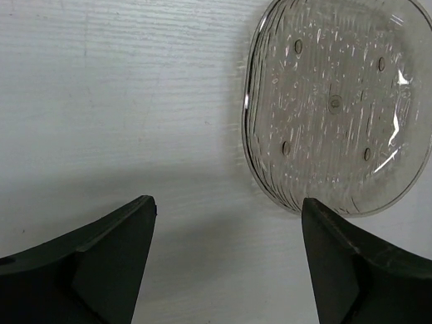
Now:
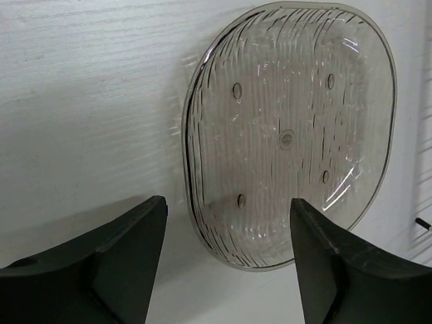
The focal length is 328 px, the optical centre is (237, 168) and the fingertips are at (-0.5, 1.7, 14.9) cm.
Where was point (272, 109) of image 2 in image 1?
[325, 72]
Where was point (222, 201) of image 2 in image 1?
[269, 139]
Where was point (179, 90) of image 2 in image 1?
[250, 31]
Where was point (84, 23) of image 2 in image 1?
out of view
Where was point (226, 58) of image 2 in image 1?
[293, 15]
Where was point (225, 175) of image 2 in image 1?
[276, 117]
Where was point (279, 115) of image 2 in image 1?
[331, 80]
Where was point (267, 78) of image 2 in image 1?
[325, 44]
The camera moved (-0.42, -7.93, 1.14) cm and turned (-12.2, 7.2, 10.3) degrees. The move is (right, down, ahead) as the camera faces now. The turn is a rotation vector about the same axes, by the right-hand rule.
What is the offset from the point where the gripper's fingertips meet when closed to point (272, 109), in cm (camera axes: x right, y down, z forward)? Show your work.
Same point in image 1: (325, 72)
Lens distortion: small
Without the rotation = (325, 72) rotated by (12.2, -7.2, -10.3) degrees = (262, -19)
Disparity in y = -19 − 109 = -128 px
Pixels from centre = -19 − 168 = -187 px
Depth = (focal length × move down − pixels from centre × move ahead) / disparity = (328 × (-7.93) − (-187) × 1.14) / (-128) = (-2601.04 − (-213.18)) / (-128) = -2387.86 / (-128) = 18.7 cm
Right of the camera = (x − centre x) × depth / focal length = (272 − 237) × 18.7 / 328 = 2.0 cm
Down from the camera = (y − centre y) × depth / focal length = (109 − 168) × 18.7 / 328 = -3.4 cm
Offset = (right, down, depth) − fingertips = (2.0, -3.4, 18.7) − (-0.5, 1.7, 14.9) = (2.5, -5.1, 3.8) cm
Would closing now pinch that exact spot? no
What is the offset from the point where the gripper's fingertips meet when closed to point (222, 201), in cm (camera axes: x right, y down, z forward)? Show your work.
Same point in image 1: (269, 139)
Lens distortion: small
Without the rotation = (269, 139) rotated by (12.2, -7.2, -10.3) degrees = (216, 65)
Disparity in y = 65 − 201 = -136 px
Pixels from centre = 65 − 168 = -103 px
Depth = (focal length × move down − pixels from centre × move ahead) / disparity = (328 × (-7.93) − (-103) × 1.14) / (-136) = (-2601.04 − (-117.42)) / (-136) = -2483.62 / (-136) = 18.3 cm
Right of the camera = (x − centre x) × depth / focal length = (222 − 237) × 18.3 / 328 = -0.8 cm
Down from the camera = (y − centre y) × depth / focal length = (201 − 168) × 18.3 / 328 = 1.8 cm
Offset = (right, down, depth) − fingertips = (-0.8, 1.8, 18.3) − (-0.5, 1.7, 14.9) = (-0.3, 0.1, 3.4) cm
Would closing now pinch that exact spot? no
